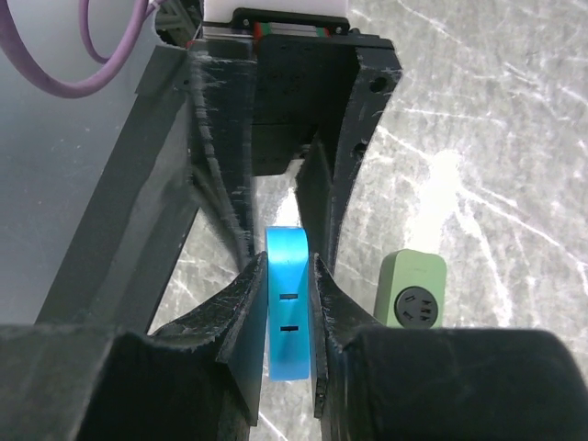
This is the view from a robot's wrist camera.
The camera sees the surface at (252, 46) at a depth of 13.5 cm.
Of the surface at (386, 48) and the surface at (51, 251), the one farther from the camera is the surface at (51, 251).
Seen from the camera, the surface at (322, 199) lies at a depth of 18.8 cm.
